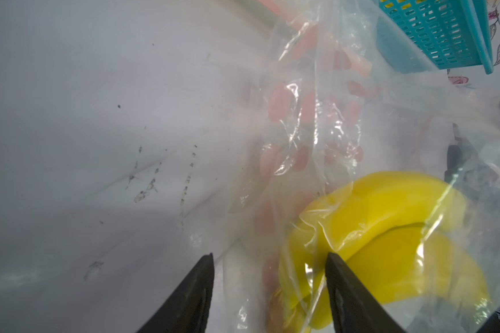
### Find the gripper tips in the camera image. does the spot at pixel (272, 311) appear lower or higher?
lower

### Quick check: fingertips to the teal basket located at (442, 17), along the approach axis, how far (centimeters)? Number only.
18.4

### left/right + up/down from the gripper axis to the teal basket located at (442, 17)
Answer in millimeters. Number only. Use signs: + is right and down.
(184, -119)

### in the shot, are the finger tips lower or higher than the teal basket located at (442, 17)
lower

